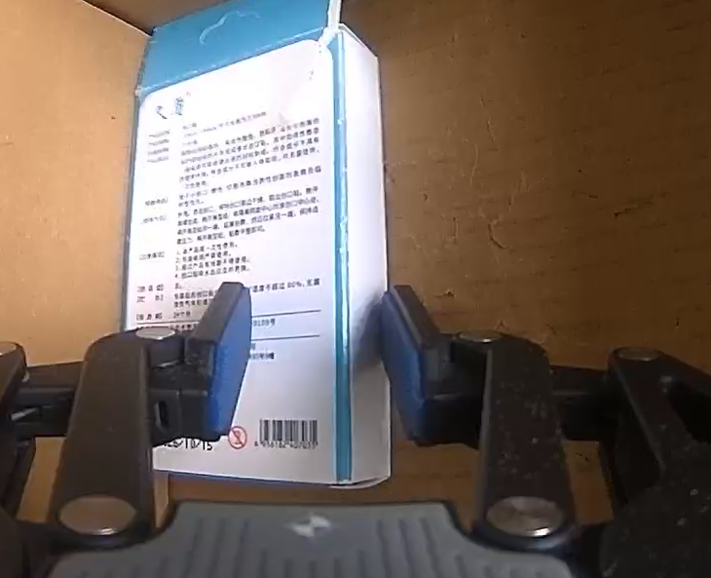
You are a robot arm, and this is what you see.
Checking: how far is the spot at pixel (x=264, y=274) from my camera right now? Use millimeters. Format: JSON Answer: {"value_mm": 160}
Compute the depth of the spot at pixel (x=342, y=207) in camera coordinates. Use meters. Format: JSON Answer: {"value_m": 0.158}
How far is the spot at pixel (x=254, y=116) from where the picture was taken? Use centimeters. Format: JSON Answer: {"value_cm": 17.7}
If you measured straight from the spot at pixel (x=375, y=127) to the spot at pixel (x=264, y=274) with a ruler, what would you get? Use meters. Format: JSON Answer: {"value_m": 0.054}
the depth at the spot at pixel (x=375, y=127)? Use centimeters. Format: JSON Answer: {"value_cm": 18.8}
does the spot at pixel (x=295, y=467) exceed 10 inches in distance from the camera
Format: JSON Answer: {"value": false}
